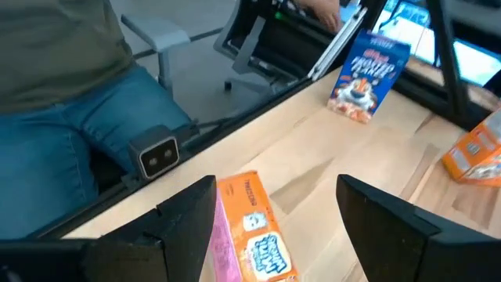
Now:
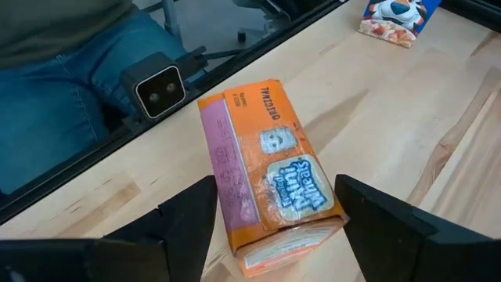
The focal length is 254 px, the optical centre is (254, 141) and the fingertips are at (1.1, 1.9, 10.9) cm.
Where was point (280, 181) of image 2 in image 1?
[255, 252]
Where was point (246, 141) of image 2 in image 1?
[233, 221]
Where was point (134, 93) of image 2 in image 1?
[137, 159]
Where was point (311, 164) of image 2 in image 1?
[277, 239]
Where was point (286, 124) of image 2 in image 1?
[261, 209]
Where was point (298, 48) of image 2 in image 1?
[275, 119]
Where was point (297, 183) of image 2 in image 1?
[267, 253]
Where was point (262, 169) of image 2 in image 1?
[244, 242]
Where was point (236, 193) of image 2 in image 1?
[226, 260]
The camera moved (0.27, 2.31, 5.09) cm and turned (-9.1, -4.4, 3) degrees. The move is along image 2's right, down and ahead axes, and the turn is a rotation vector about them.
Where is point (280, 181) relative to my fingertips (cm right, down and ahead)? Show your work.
Match in image 1: (255, 252)
Lens distortion: small
Corrected for the turn = (255, 252) rotated by (9.1, 4.4, -3) degrees = (279, 206)
Parallax in y = 206 - 181 = 25 px
Pixels from centre = 206 - 141 = 65 px
Depth = (focal length × move down - pixels from centre × move ahead) / parallax = (254 × 2.31 - 65 × 5.09) / 25 = (586.74 - 330.85) / 25 = 255.89 / 25 = 10.2 cm
Right of the camera = (x - centre x) × depth / focal length = (280 - 254) × 10.2 / 254 = 1.0 cm
Down from the camera = (y - centre y) × depth / focal length = (181 - 141) × 10.2 / 254 = 1.6 cm
Offset = (right, down, depth) - fingertips = (1.0, 1.6, 10.2) - (1.1, 1.9, 10.9) = (-0.1, -0.3, -0.7) cm
Is that point where the fingertips would close? yes
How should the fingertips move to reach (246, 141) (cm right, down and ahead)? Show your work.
Match in image 1: (233, 221)
Lens distortion: small
Corrected for the turn = (233, 221) rotated by (9.1, 4.4, -3) degrees = (256, 179)
Parallax in y = 179 - 141 = 38 px
Pixels from centre = 179 - 141 = 38 px
Depth = (focal length × move down - pixels from centre × move ahead) / parallax = (254 × 2.31 - 38 × 5.09) / 38 = (586.74 - 193.42) / 38 = 393.32 / 38 = 10.4 cm
Right of the camera = (x - centre x) × depth / focal length = (246 - 254) × 10.4 / 254 = -0.3 cm
Down from the camera = (y - centre y) × depth / focal length = (141 - 141) × 10.4 / 254 = 0.0 cm
Offset = (right, down, depth) - fingertips = (-0.3, 0.0, 10.4) - (1.1, 1.9, 10.9) = (-1.4, -1.9, -0.5) cm
Is that point where the fingertips would close? no
